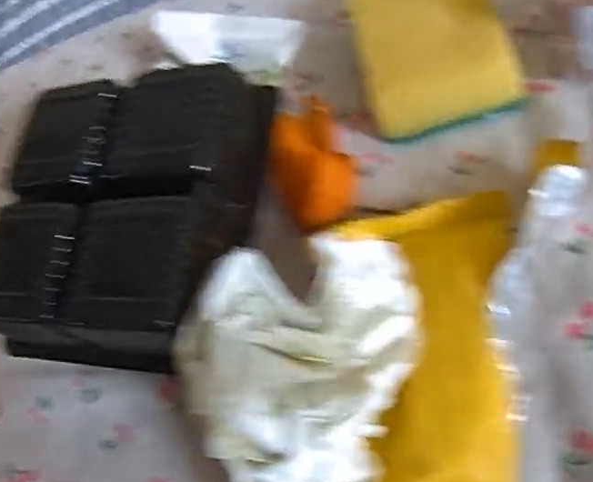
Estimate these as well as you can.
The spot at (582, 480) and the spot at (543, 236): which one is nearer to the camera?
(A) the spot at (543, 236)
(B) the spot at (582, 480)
(B) the spot at (582, 480)
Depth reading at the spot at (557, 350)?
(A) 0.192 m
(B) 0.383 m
(A) 0.192 m
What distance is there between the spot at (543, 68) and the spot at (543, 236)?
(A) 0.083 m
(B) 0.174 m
(A) 0.083 m
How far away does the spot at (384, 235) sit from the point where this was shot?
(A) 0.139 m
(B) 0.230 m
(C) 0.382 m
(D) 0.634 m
(B) 0.230 m
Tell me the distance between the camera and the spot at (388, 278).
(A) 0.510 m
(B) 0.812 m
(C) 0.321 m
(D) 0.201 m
(D) 0.201 m
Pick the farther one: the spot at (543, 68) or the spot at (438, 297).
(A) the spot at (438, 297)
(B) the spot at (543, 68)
(B) the spot at (543, 68)
